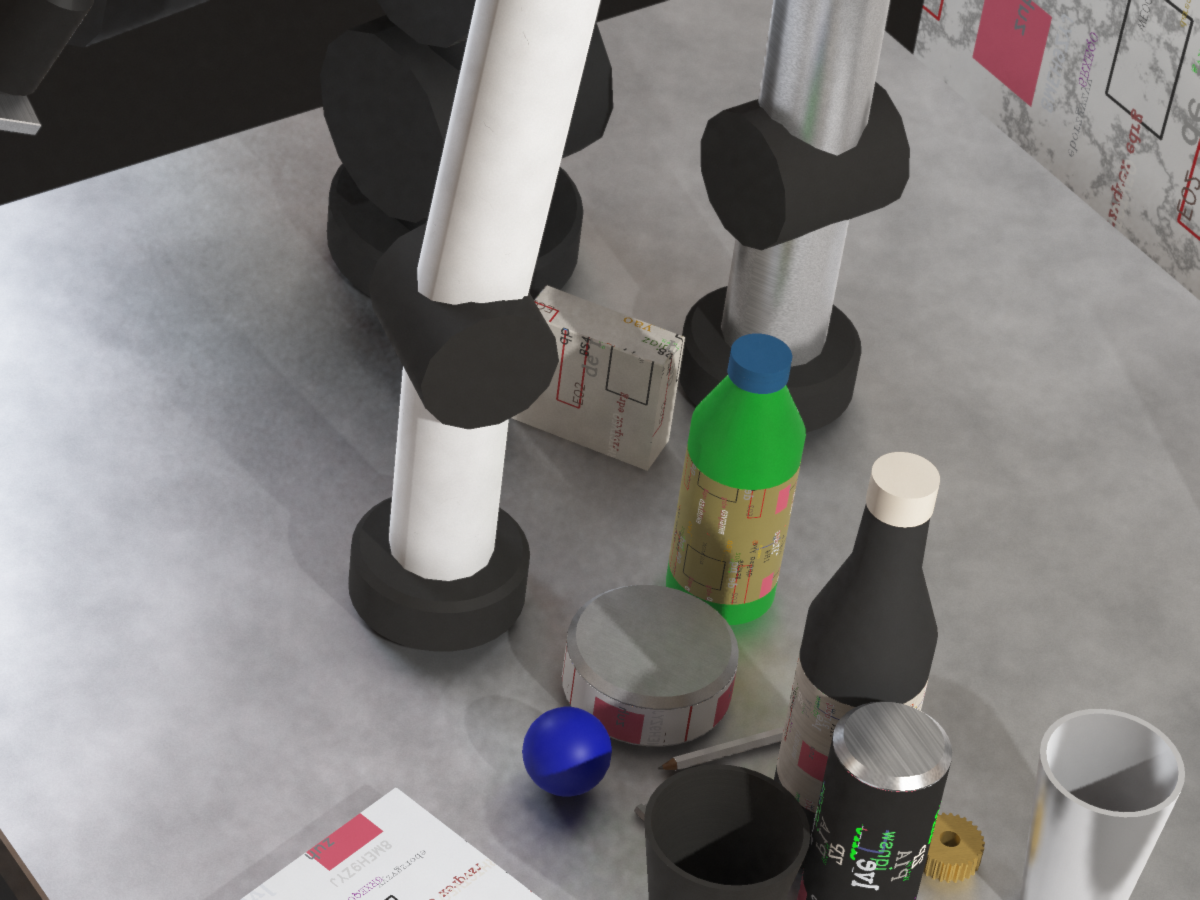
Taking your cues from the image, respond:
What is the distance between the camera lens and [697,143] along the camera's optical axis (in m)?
1.997

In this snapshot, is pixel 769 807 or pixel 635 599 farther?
pixel 635 599

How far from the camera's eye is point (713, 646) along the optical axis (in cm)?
163.2

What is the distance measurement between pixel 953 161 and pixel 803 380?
0.280 metres

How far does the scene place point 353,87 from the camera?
1.803m

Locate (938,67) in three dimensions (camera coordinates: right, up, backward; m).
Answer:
(0.233, 0.263, -2.288)

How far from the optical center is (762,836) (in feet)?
5.013

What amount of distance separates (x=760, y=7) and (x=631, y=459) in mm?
451

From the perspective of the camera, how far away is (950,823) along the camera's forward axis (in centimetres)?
159.2

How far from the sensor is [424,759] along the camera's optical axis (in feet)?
5.263

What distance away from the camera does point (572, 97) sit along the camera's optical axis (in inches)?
58.12

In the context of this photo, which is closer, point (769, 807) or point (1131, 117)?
point (769, 807)

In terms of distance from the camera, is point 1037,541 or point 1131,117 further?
point 1131,117

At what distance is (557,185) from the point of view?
1895mm

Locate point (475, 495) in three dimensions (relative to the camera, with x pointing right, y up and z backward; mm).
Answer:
(-60, -22, -1613)

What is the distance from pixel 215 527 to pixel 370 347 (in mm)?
168

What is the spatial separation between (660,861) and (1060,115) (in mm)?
871
